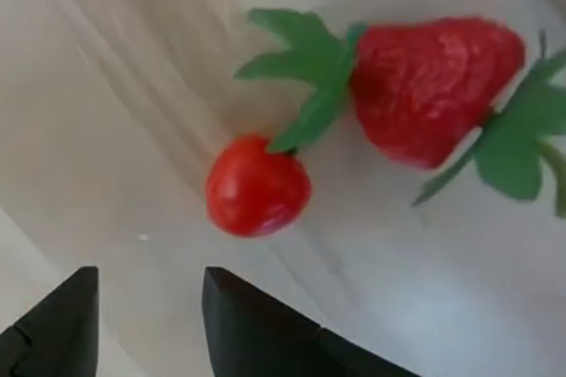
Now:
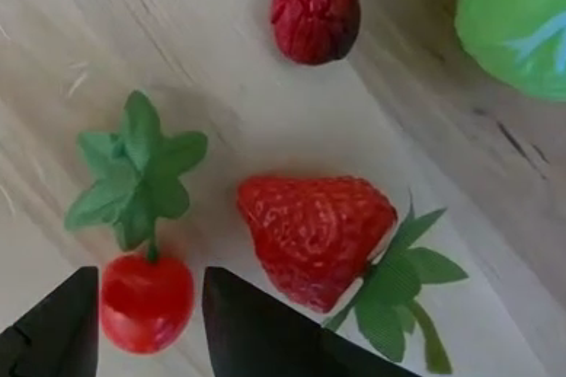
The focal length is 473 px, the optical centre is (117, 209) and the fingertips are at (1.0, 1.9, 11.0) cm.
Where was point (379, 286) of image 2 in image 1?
[501, 134]
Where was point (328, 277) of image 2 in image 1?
[444, 123]
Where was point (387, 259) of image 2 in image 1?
[511, 107]
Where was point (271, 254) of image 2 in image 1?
[377, 109]
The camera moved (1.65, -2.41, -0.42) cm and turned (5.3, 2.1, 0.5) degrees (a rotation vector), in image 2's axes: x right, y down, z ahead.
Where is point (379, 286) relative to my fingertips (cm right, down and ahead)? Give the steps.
In image 1: (501, 134)
Lens distortion: small
Without the rotation = (501, 134) rotated by (-5.3, -2.1, -0.5) degrees = (469, 177)
Parallax in y = 177 - 286 = -109 px
Pixels from centre = 177 - 209 = -32 px
Depth = (focal length · move down - pixels from centre · move ahead) / parallax = (473 · (-2.41) - (-32) · (-0.42)) / (-109) = (-1139.93 - 13.44) / (-109) = -1153.37 / (-109) = 10.6 cm
Right of the camera = (x - centre x) · depth / focal length = (379 - 117) · 10.6 / 473 = 5.9 cm
Down from the camera = (y - centre y) · depth / focal length = (286 - 209) · 10.6 / 473 = 1.7 cm
Offset = (right, down, depth) - fingertips = (5.9, 1.7, 10.6) - (1.0, 1.9, 11.0) = (4.9, -0.2, -0.4) cm
Between the fingers? maybe
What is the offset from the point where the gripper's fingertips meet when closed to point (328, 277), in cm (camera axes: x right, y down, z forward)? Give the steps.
In image 1: (444, 123)
Lens distortion: small
Without the rotation = (444, 123) rotated by (-5.3, -2.1, -0.5) degrees = (415, 166)
Parallax in y = 166 - 277 = -111 px
Pixels from centre = 166 - 209 = -43 px
Depth = (focal length · move down - pixels from centre · move ahead) / parallax = (473 · (-2.41) - (-43) · (-0.42)) / (-111) = (-1139.93 - 18.06) / (-111) = -1157.99 / (-111) = 10.4 cm
Right of the camera = (x - centre x) · depth / focal length = (328 - 117) · 10.4 / 473 = 4.6 cm
Down from the camera = (y - centre y) · depth / focal length = (277 - 209) · 10.4 / 473 = 1.5 cm
Offset = (right, down, depth) - fingertips = (4.6, 1.5, 10.4) - (1.0, 1.9, 11.0) = (3.6, -0.4, -0.6) cm
Between the fingers? maybe
